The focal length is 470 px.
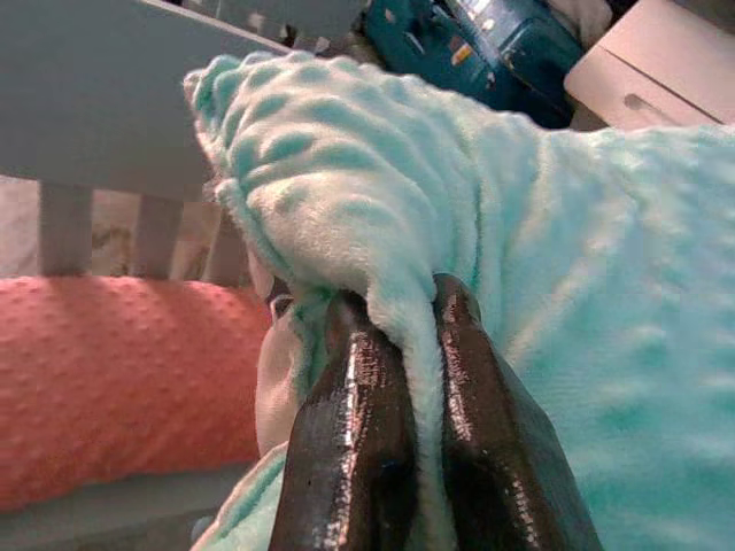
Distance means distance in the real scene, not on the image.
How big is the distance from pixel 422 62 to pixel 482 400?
1032mm

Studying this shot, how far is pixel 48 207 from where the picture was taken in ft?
1.528

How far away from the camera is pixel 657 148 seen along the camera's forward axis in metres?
0.185

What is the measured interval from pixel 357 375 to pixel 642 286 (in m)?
0.103

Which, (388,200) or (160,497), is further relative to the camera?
(160,497)

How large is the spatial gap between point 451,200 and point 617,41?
2.835 ft

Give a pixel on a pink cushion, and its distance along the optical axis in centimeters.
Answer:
(105, 379), 43.9 centimeters

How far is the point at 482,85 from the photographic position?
2.838 feet

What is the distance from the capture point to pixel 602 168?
16.4cm

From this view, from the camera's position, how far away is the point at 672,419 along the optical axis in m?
0.108

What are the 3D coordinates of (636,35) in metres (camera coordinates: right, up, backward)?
(0.438, 0.400, -0.774)

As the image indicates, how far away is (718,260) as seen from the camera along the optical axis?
0.146 metres

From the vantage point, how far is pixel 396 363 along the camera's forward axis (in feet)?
0.222

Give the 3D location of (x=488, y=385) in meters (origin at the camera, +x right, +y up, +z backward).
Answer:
(0.016, -0.015, -0.064)

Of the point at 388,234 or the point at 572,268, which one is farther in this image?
the point at 572,268

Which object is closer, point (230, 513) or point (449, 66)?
point (230, 513)

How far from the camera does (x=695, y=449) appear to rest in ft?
0.344

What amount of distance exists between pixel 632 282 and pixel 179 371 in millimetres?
447
